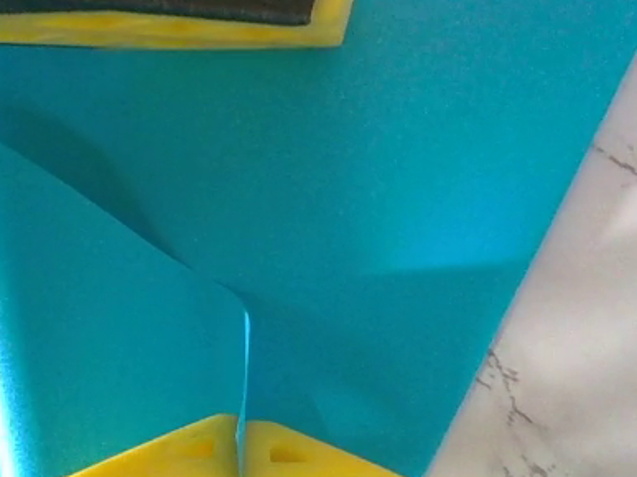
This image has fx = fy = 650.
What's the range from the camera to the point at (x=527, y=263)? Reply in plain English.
It's 0.104 meters away.
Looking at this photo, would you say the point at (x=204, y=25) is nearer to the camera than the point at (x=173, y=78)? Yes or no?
Yes.
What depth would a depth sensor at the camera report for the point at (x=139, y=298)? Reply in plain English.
The depth is 0.100 meters.
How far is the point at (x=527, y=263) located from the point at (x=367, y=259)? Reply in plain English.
0.024 meters
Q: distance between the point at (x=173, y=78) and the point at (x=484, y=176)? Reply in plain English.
Looks like 0.053 meters.
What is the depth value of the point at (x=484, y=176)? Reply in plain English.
Somewhere near 0.105 meters.
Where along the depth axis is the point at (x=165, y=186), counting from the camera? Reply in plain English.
Its depth is about 0.103 meters.
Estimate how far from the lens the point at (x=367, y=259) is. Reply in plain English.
That's 0.102 meters.
